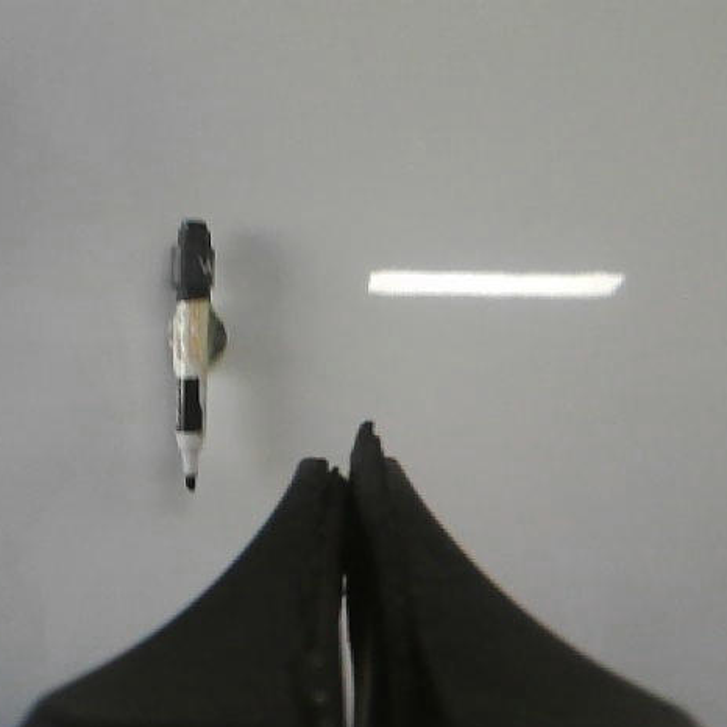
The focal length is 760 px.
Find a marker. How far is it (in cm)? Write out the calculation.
Position in the image: (192, 258)
Edge pixels: (187, 489), (193, 220)
Size in the image = √((193 - 187)² + (489 - 220)²) = 269 px
Actual size ≈ 13.3 cm
Depth = focal length × actual size / size in the image = 760 × 13.3 / 269 = 37.6 cm
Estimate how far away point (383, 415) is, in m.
0.406
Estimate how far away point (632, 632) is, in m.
0.412
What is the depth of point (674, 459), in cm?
41.0
